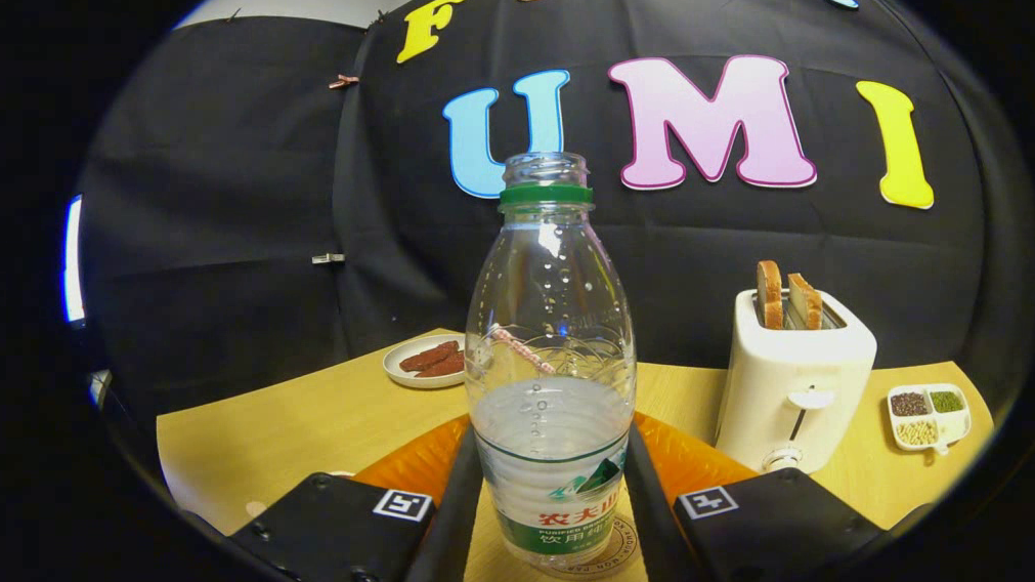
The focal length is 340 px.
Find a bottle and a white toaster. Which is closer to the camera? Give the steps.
Bottle: at (549, 330), depth: about 9.6 cm
White toaster: at (799, 369), depth: about 17.7 cm
Depths: 9.6 < 17.7
Closer: bottle
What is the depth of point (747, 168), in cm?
46.0
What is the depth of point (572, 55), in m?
0.559
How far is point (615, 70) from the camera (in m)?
0.524
